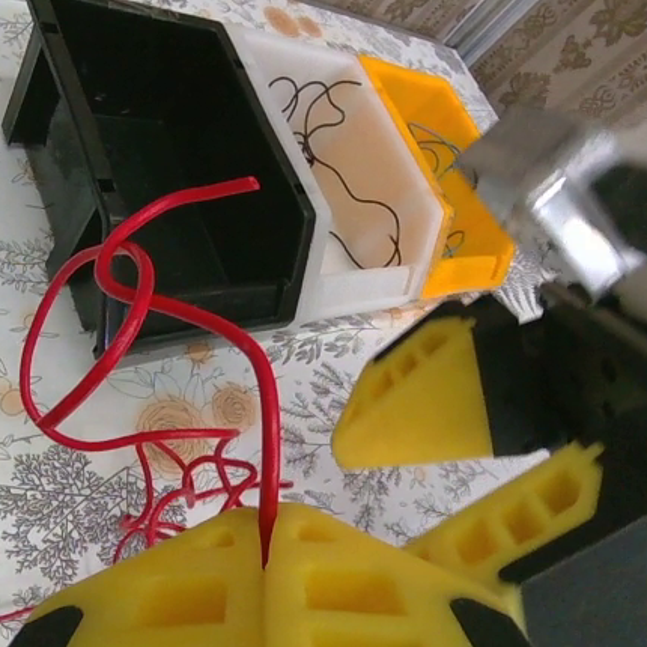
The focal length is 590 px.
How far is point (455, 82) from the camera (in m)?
0.731
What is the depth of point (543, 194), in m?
0.125
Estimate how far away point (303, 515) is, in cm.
8.6
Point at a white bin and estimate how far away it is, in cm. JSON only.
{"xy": [354, 142], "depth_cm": 43.1}
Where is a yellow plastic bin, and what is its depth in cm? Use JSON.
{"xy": [437, 127], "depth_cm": 51.0}
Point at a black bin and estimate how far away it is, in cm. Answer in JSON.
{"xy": [136, 107], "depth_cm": 37.3}
